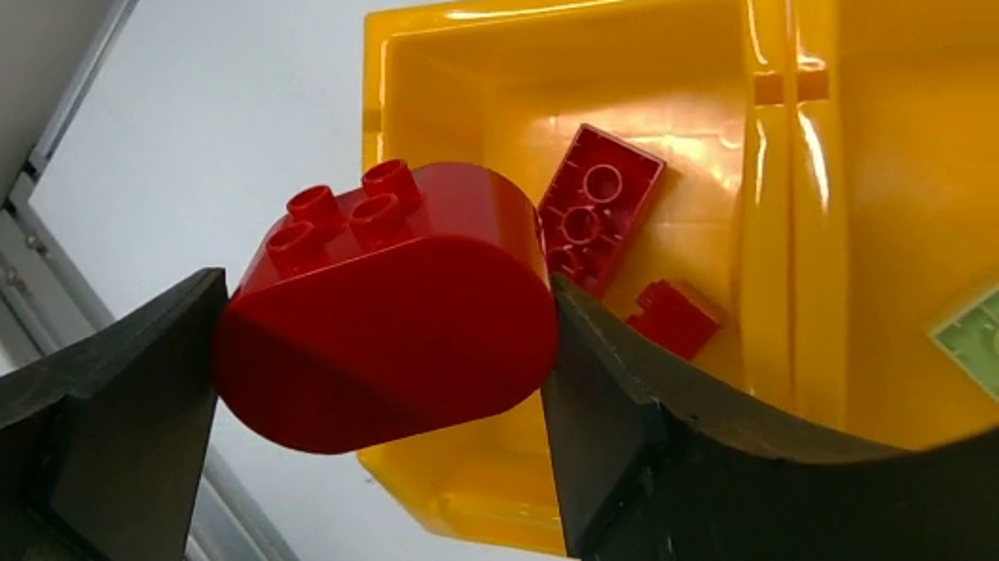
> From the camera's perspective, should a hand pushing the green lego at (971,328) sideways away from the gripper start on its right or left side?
left
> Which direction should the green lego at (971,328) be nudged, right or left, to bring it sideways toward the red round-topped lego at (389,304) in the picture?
left
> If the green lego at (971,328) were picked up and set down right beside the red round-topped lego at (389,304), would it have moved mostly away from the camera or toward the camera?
toward the camera
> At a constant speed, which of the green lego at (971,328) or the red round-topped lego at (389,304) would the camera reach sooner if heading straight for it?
the red round-topped lego
